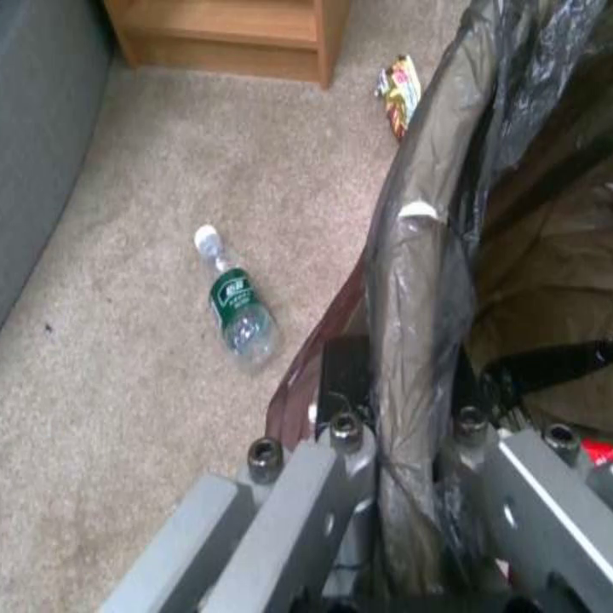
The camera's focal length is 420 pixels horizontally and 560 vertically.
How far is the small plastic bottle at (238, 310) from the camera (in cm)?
56.0
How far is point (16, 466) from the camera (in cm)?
52.3
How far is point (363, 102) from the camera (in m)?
0.762
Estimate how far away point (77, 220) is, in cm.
68.2
